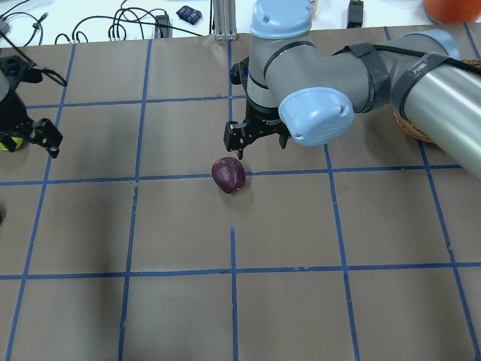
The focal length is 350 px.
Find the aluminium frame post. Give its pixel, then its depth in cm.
(224, 11), 97.7 cm
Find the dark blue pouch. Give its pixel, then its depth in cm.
(190, 15), 120.9 cm
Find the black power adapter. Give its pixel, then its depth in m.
(163, 27), 1.172 m
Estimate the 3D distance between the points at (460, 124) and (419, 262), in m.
0.538
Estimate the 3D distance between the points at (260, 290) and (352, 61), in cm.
52.7
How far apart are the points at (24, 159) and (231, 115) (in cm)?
57.0
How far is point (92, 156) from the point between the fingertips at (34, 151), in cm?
22.9
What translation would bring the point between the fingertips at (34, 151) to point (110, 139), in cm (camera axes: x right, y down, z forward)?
7.8, -5.2, 23.8
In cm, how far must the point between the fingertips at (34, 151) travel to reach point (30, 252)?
27.1
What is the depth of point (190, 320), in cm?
74.6
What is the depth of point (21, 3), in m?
1.307
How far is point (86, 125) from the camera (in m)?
0.974
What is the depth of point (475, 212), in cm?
81.0
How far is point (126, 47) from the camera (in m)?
1.086
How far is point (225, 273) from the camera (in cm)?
78.3
